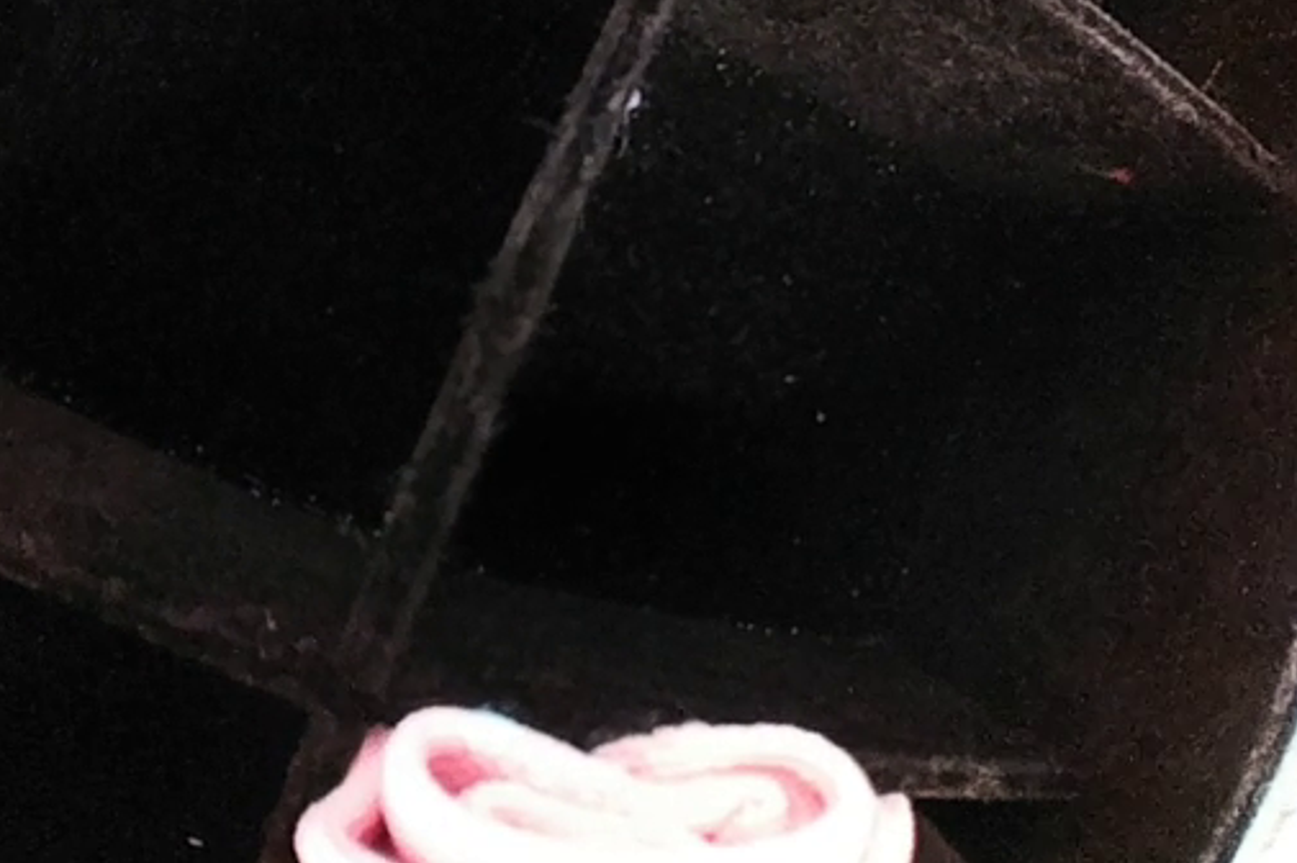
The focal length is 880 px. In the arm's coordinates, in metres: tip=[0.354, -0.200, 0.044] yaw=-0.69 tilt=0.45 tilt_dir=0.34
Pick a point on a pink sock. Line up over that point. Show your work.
Pink sock: pixel (481, 843)
Going straight down, the gripper lands at: (609, 700)
Gap right in the image ≈ -0.022 m
Gap up in the image ≈ 0.018 m (measured in the arm's xy plane; from this camera angle, the point appears below the landing spot)
Image right, in the arm's axes = (cos(yaw), sin(yaw)) = (cos(-0.69), sin(-0.69)) = (0.771, -0.637)
Image up, in the arm's axes = (-sin(yaw), cos(yaw)) = (0.637, 0.771)
Move = gap right * image right + gap up * image up = -0.022 * (0.771, -0.637) + 0.018 * (0.637, 0.771) = (-0.005, 0.028) m
Target = tip + move = (0.354, -0.200) + (-0.005, 0.028) = (0.349, -0.172) m
Length of the move = sqrt((-0.005)^2 + 0.028^2) = 0.028 m
Lined up already (within 0.02 m)? 0.028 >= 0.02, so no
